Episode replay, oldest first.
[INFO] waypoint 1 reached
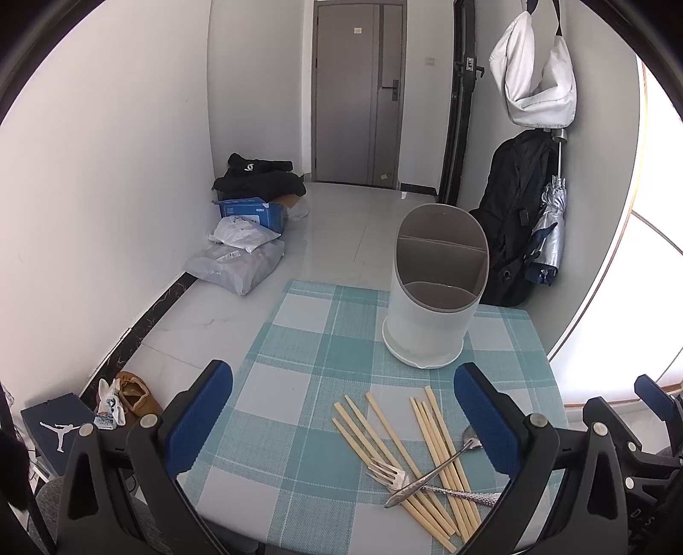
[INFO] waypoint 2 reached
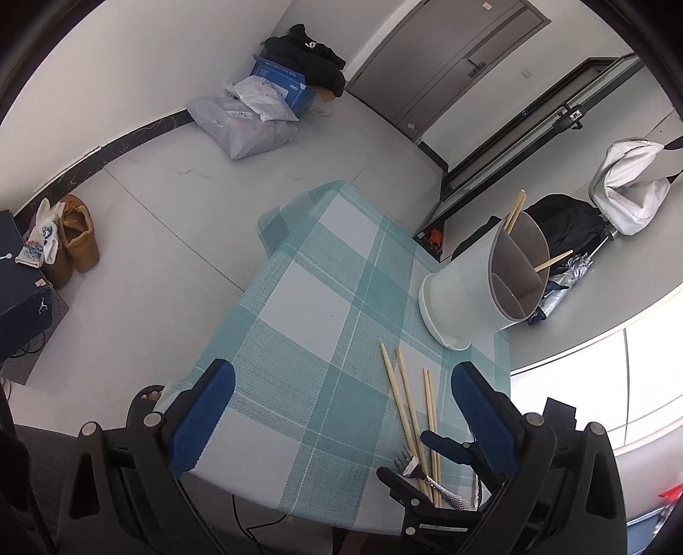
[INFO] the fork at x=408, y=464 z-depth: 0.219m.
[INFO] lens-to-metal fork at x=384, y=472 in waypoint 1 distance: 0.213m.
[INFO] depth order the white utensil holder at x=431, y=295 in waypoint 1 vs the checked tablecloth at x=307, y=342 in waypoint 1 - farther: The checked tablecloth.
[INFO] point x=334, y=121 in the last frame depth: 1.453m.
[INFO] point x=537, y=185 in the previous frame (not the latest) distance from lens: 0.398m.
